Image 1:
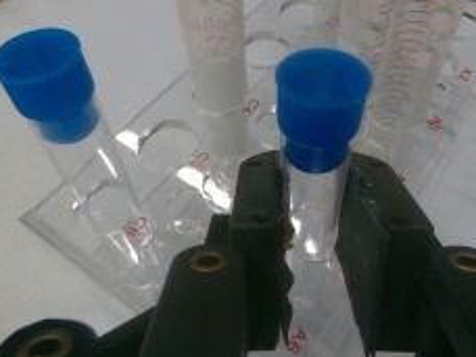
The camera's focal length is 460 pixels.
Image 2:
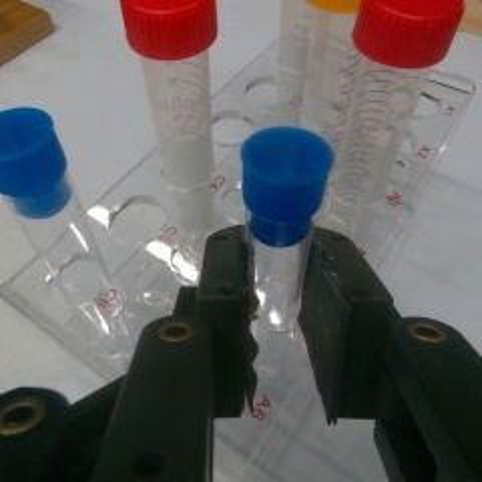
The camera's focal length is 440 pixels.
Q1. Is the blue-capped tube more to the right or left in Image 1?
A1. left

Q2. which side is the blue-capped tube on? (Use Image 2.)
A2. left

